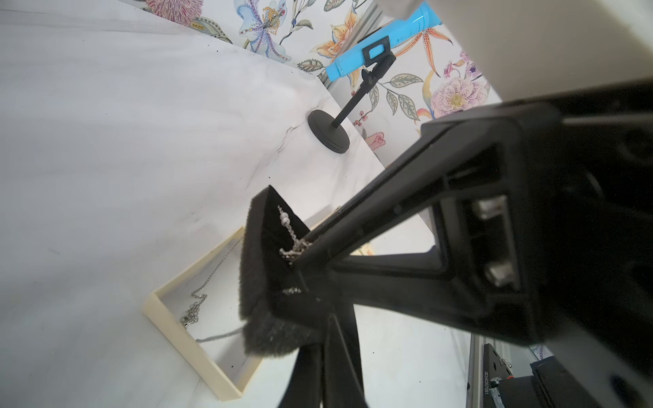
Need depth of pixel 172,103 from the camera.
Answer:
28.1 cm
Is pixel 108,202 or pixel 181,196 the nearer one?
Answer:
Pixel 108,202
how far between pixel 108,202 and pixel 84,105
Answer:
10.3 cm
Determine the distance from pixel 112,156 to pixel 81,28.
Answer:
17.6 cm
please estimate depth for pixel 81,28
Answer:
25.8 cm
